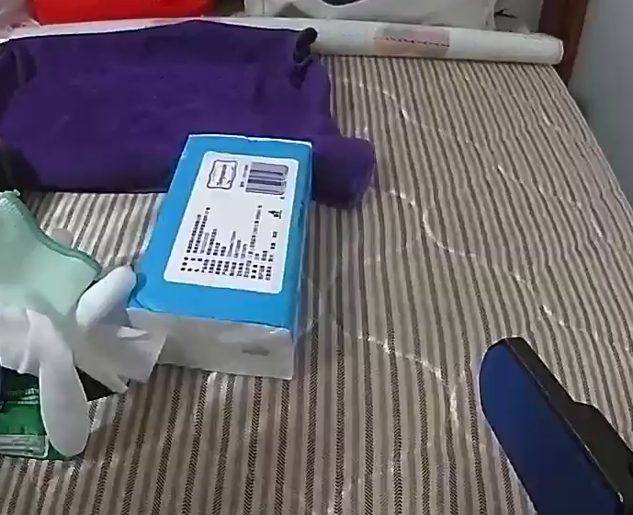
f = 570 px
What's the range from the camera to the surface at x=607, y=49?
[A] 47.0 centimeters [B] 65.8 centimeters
[B]
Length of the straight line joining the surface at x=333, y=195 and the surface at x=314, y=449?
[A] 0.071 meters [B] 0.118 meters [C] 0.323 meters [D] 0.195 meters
[D]
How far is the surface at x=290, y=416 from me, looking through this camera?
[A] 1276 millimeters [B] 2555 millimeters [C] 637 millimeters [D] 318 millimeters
[D]
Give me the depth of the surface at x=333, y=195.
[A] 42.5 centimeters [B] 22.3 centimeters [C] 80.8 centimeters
[A]
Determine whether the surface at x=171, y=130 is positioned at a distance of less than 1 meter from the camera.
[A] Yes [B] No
[A]
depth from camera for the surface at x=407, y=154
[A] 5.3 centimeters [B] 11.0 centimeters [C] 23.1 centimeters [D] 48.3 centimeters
[D]
